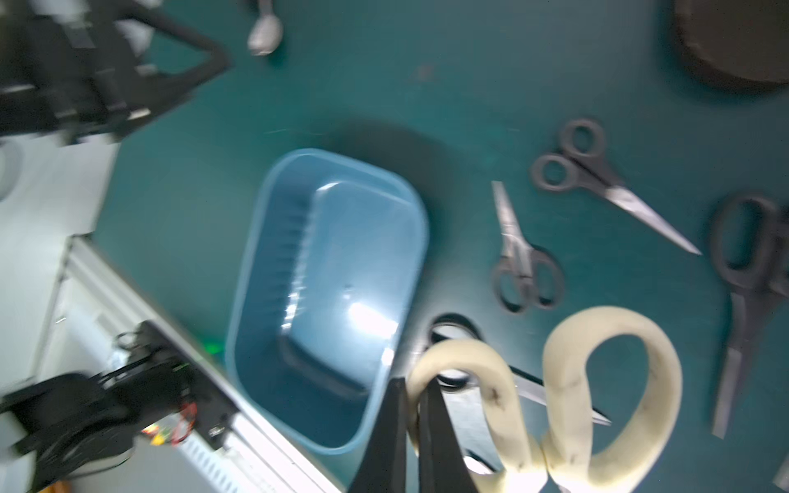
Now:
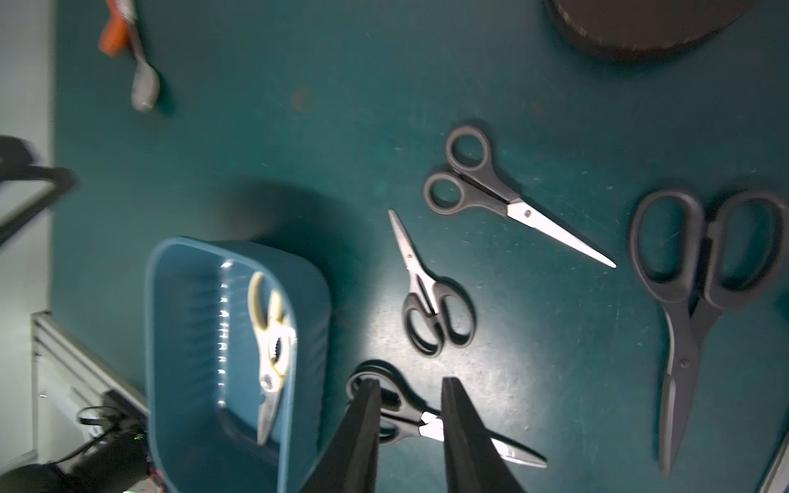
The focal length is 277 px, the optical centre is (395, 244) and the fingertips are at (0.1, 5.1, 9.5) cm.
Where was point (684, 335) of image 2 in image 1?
[753, 313]
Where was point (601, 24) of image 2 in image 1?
[727, 56]
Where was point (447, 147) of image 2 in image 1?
[564, 134]
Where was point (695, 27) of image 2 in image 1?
out of view
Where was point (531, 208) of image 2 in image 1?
[631, 196]
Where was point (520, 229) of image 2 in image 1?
[616, 211]
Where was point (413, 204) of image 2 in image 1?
[518, 178]
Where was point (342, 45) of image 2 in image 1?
[473, 37]
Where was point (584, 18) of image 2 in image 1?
[715, 49]
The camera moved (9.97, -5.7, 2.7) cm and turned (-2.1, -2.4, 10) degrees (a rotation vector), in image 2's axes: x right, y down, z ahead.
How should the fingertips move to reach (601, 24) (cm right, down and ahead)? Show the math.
Match in image 1: (727, 56)
Lens distortion: small
Without the rotation = (727, 56) rotated by (2.1, 2.4, -10) degrees = (725, -31)
Shift in x = 725 − 601 = 124 px
Pixels from centre = 725 − 395 = 330 px
Depth = (focal length × move right − pixels from centre × move ahead) / shift = (277 × 9.97 − 330 × 2.7) / 124 = (2761.69 − 891) / 124 = 1870.69 / 124 = 15.1 cm
Right of the camera ≈ 11.3 cm
Down from the camera ≈ -11.2 cm
From the fingertips = (right, down, depth) − fingertips = (11.3, -11.2, 15.1) − (0.1, 5.1, 9.5) = (11.2, -16.3, 5.6) cm
Between the fingers? no
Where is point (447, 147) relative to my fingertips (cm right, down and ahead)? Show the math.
Match in image 1: (564, 134)
Lens distortion: small
Without the rotation = (564, 134) rotated by (2.1, 2.4, -10) degrees = (560, 89)
Shift in x = 560 − 447 = 113 px
Pixels from centre = 560 − 395 = 165 px
Depth = (focal length × move right − pixels from centre × move ahead) / shift = (277 × 9.97 − 165 × 2.7) / 113 = (2761.69 − 445.5) / 113 = 2316.19 / 113 = 20.5 cm
Right of the camera ≈ 3.9 cm
Down from the camera ≈ -6.7 cm
From the fingertips = (right, down, depth) − fingertips = (3.9, -6.7, 20.5) − (0.1, 5.1, 9.5) = (3.8, -11.8, 11.0) cm
Between the fingers? no
